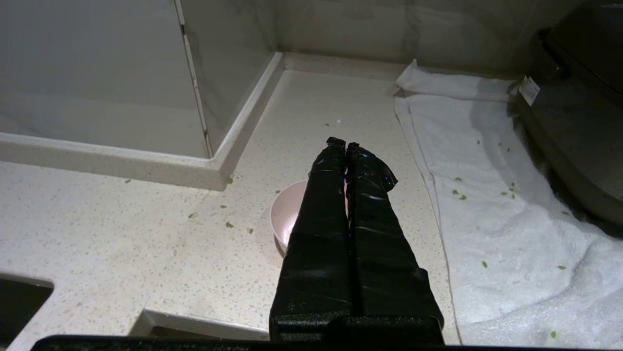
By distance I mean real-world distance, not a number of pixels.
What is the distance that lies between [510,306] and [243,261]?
0.292 metres

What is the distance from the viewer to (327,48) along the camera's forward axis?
715 millimetres

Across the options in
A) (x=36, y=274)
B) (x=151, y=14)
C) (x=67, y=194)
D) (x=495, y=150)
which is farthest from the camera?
(x=495, y=150)

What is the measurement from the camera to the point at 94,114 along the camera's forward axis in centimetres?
40.4

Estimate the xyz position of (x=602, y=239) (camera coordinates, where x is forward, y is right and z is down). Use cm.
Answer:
(39.9, 36.2, 6.9)

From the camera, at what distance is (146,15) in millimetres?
312

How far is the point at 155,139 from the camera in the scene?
41.7 centimetres

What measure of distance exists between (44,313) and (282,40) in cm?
63.5

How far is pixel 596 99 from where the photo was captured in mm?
387

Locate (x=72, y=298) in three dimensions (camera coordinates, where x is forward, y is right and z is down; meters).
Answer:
(0.325, -0.245, 0.117)

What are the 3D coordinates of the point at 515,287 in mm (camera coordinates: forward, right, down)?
(352, 224, 115)

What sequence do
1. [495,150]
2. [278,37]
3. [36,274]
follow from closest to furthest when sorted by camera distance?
[36,274], [495,150], [278,37]

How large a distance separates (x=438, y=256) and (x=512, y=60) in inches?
20.96

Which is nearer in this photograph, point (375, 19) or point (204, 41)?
point (204, 41)

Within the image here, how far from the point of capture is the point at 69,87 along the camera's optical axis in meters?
0.382

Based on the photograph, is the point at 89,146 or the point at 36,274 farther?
the point at 89,146

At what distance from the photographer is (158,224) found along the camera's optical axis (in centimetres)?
39.9

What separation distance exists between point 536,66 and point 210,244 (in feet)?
1.793

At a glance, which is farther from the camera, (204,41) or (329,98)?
(329,98)

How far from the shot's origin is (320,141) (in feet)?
1.780

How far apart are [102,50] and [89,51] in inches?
0.71

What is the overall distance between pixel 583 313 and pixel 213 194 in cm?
44.5

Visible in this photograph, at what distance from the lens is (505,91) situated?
64.7 centimetres
